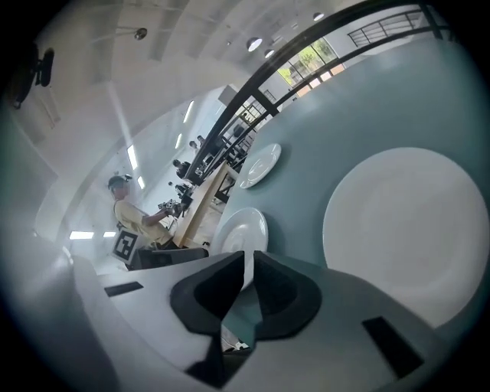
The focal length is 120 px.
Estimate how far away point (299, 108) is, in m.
0.35
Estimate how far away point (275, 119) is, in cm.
51.5
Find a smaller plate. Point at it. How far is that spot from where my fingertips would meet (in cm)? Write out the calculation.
Where the fingertips would meet: at (239, 249), depth ≈ 10.7 cm
Smaller plate: at (261, 162), depth ≈ 31.2 cm
Forward = object depth − fingertip depth = 31.2 − 10.7 = 20.5 cm
Right of the fingertips ≈ 4.8 cm
Down from the fingertips ≈ -14.2 cm
Straight-line distance = √(forward² + right² + down²) = √(20.5² + 4.8² + (-14.2)²) = 25.4 cm
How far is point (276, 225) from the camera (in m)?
0.16
